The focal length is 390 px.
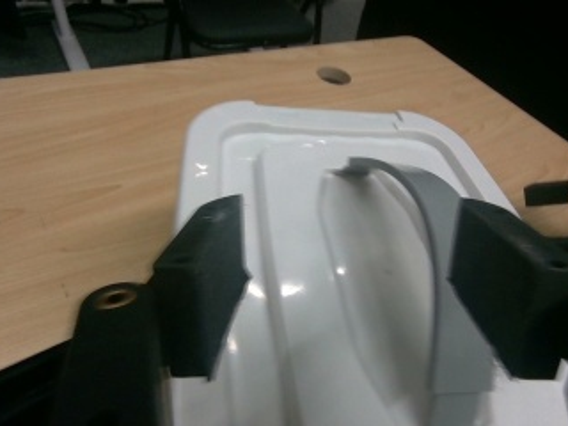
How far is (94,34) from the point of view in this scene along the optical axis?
1805mm

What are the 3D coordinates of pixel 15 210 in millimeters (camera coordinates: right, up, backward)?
(-210, 2, -319)

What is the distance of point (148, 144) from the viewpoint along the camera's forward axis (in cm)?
39.2

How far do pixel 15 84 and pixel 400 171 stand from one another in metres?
0.45

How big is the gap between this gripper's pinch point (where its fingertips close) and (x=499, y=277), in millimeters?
45

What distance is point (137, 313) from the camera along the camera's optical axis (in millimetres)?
65

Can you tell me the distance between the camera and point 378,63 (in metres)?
0.59

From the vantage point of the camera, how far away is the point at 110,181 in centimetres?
35.2

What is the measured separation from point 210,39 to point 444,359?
1.04 m

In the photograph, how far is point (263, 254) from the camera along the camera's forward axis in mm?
160

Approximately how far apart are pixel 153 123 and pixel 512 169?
1.378 ft

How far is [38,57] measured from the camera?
1593mm

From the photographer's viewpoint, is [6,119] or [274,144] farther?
[6,119]

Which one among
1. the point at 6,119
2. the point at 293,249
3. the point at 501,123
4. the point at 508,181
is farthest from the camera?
the point at 501,123

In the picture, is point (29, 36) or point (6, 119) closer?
point (6, 119)

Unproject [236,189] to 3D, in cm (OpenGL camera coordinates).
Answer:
(-2.2, 1.1, -18.7)

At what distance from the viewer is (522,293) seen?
69mm

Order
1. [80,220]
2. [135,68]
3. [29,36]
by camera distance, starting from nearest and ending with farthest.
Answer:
[80,220] < [135,68] < [29,36]

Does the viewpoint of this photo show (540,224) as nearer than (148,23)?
Yes

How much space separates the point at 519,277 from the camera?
0.07 meters

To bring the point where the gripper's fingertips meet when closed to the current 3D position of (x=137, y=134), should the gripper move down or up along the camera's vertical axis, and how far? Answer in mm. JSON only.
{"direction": "up", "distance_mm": 87}

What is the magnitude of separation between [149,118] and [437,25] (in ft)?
3.11

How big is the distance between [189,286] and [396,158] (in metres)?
0.18

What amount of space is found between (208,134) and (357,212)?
86 millimetres

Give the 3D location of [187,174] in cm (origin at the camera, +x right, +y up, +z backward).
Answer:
(-4.3, 1.7, -17.8)

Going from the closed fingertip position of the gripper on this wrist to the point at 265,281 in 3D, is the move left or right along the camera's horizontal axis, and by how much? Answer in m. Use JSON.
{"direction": "left", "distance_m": 0.026}

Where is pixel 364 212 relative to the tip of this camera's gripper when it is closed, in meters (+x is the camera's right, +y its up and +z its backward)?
(0.019, 0.008, -0.062)
